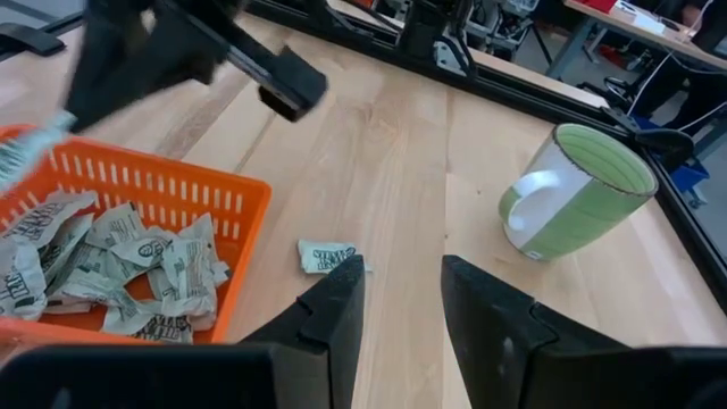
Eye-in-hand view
If the robot grabbed at the view's centre and missed the basket near 175,191, on which side of the basket near 175,191 did that attempt land, left or right?
Options: left | right
Answer: right
If this photo were flipped vertically, would the pale green cup appear on the left or right side of the gripper?
Options: left | right
Answer: right
Sweeping sideways from the photo's centre, which direction gets you to the edge without ever passing the pale green cup, left or right?
Options: right | left
Answer: left
With columns numbered from the right edge, is the column shift that would bring the basket near 175,191 to the centre positive or negative?
Options: negative | positive
Answer: negative
